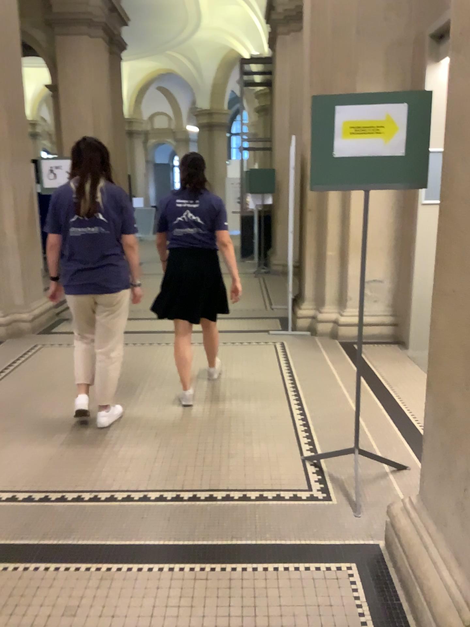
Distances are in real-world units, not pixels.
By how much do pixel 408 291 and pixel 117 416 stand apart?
292 cm

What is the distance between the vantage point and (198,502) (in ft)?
8.07

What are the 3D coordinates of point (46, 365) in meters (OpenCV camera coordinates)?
(-1.53, 0.48, 4.29)

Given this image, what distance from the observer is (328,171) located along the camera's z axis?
2.33m

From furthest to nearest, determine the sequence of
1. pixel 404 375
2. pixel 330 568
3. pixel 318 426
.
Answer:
1. pixel 404 375
2. pixel 318 426
3. pixel 330 568

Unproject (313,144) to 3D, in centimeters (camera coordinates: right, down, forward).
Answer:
(35, -72, 235)

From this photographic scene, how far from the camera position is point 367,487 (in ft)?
8.17

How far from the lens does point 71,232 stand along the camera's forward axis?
2.94 m

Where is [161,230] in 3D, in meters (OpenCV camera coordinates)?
(-0.48, -0.51, 3.52)

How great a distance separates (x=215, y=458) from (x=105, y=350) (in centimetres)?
100

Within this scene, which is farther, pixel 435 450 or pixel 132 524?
pixel 132 524

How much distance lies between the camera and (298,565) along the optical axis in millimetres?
2025

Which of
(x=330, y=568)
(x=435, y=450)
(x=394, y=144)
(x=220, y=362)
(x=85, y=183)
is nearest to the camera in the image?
(x=435, y=450)

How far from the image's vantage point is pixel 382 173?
2.28 m

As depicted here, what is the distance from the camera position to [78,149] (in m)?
2.94

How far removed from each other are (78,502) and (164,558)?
61cm

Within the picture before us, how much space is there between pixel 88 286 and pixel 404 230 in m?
3.01

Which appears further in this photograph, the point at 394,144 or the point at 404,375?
the point at 404,375

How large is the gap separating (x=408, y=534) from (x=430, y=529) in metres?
0.12

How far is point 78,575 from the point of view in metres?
1.98

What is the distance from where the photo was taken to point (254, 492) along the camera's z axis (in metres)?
2.51

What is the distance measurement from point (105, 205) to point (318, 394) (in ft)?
6.31
